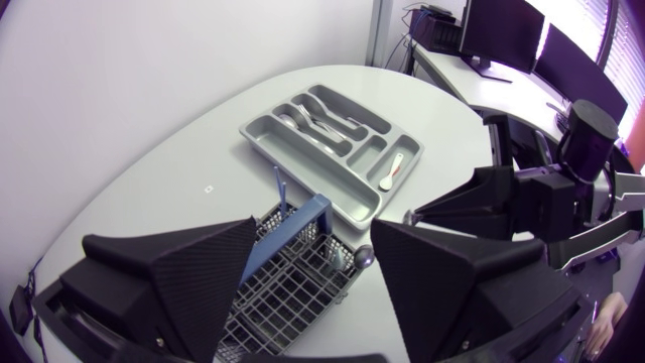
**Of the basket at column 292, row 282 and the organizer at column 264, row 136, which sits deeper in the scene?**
the organizer

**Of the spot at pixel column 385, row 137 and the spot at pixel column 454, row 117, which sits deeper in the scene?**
the spot at pixel column 454, row 117

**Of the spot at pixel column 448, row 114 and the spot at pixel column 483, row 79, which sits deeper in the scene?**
the spot at pixel column 483, row 79

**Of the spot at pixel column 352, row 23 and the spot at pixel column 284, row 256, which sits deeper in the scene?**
the spot at pixel column 352, row 23

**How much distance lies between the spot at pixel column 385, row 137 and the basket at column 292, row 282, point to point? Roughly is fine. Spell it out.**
thirty-nine centimetres

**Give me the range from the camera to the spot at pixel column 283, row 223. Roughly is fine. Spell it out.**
nineteen centimetres

